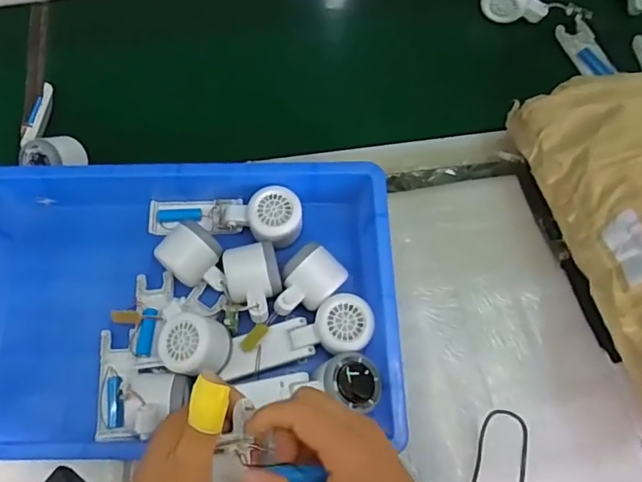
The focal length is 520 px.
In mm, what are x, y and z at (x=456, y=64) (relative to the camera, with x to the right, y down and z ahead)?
(194, -257, 771)

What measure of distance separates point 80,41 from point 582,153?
69.1 centimetres

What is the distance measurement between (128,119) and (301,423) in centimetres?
66.6

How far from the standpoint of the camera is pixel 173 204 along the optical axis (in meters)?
0.589

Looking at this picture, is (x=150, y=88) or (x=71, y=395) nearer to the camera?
(x=71, y=395)

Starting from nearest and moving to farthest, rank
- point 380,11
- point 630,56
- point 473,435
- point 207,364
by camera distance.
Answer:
point 207,364
point 473,435
point 630,56
point 380,11

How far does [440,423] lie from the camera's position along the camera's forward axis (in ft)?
1.765

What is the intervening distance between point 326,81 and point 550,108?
38.8cm

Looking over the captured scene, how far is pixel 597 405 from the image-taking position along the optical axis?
0.548m

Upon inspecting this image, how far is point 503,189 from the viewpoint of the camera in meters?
0.627

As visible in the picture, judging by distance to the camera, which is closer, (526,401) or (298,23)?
(526,401)

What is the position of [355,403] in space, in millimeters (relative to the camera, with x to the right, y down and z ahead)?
(30, 150, 489)

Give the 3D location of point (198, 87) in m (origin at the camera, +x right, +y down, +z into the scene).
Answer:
(-0.203, -0.253, 0.836)

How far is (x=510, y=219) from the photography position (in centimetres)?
61.2

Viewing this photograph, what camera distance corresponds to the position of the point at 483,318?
0.576 metres

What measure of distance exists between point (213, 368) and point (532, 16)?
598 mm

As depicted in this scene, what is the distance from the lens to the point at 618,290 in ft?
1.599

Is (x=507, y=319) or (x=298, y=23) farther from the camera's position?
(x=298, y=23)

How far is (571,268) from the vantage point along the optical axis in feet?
1.922

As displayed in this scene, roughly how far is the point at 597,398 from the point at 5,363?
0.609 meters

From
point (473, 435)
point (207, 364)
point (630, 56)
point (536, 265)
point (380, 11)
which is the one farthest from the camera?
point (380, 11)

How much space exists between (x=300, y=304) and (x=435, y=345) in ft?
0.498

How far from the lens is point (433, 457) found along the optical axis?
0.525 meters
